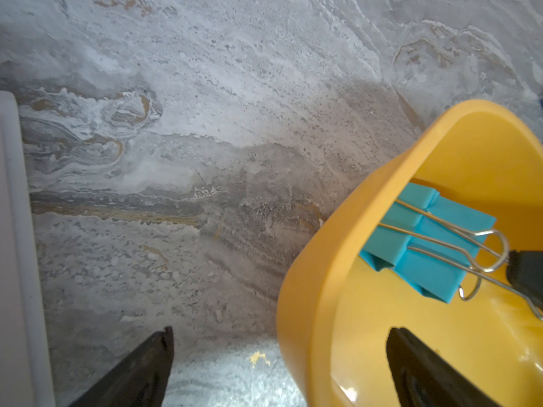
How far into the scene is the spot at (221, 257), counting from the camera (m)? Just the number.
0.124

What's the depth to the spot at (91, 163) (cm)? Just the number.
11.5

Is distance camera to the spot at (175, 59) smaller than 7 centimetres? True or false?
false

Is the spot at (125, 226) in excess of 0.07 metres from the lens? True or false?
true

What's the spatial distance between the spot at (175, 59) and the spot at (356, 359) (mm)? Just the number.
192

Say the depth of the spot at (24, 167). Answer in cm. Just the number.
10.8

